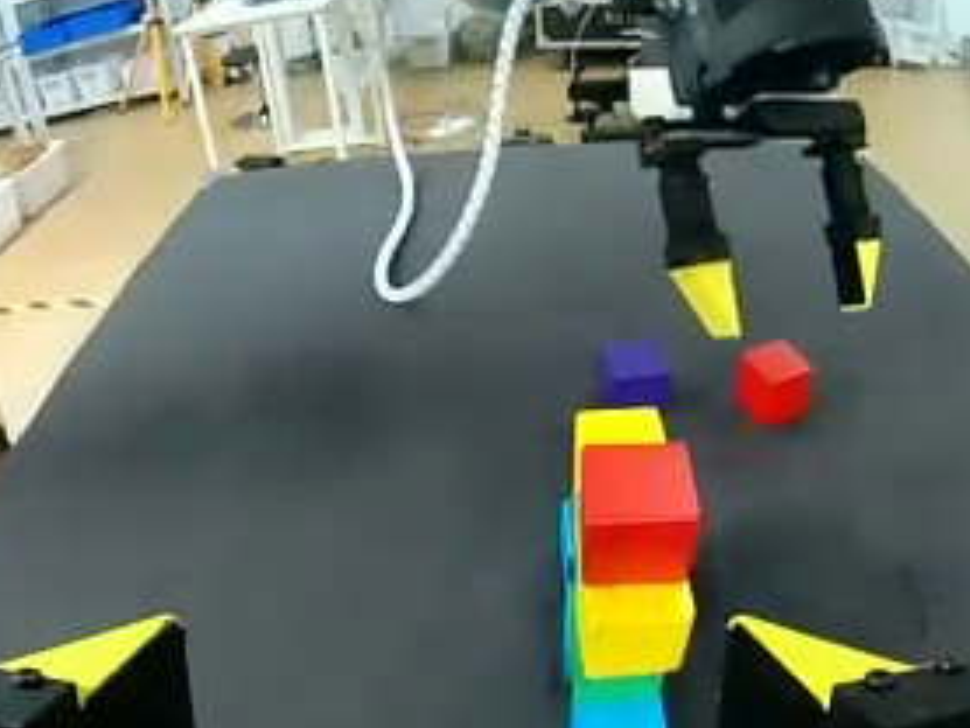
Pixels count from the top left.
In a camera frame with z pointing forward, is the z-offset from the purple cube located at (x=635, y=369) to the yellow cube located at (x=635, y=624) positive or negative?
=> Negative.
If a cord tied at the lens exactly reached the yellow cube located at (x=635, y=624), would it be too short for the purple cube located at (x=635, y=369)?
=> Yes.
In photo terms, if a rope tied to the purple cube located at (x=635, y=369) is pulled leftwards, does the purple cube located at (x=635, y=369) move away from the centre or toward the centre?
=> Toward the centre.
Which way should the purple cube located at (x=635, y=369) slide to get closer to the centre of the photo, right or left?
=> Left.
